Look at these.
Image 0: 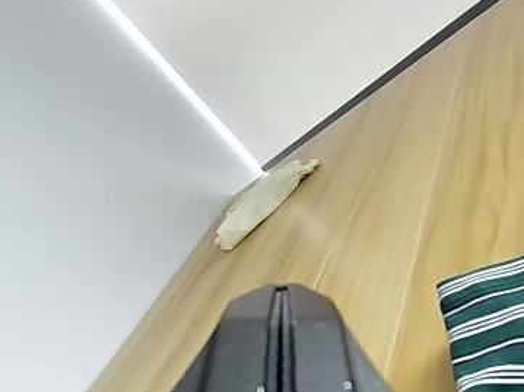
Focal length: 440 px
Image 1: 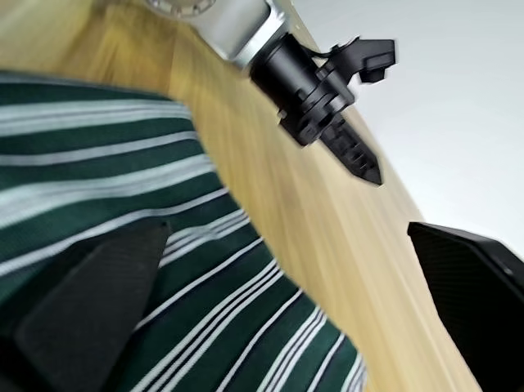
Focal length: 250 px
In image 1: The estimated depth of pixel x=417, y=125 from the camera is sixty-seven centimetres.
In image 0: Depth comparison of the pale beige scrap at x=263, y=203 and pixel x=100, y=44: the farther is pixel x=100, y=44.
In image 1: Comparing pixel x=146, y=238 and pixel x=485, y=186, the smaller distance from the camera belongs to pixel x=146, y=238.
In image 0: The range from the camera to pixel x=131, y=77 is ninety-four centimetres.
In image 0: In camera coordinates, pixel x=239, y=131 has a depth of one hundred four centimetres.
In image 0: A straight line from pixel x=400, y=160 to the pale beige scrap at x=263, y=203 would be twenty-seven centimetres long.
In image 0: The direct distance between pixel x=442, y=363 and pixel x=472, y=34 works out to sixty-three centimetres.
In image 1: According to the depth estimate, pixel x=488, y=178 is fifty-nine centimetres from the camera.
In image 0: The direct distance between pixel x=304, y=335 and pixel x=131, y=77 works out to ninety-five centimetres.
